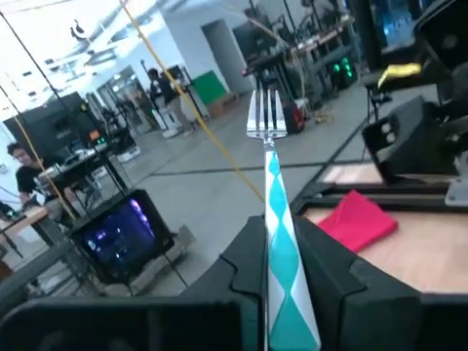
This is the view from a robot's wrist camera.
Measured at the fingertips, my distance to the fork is 4 centimeters.
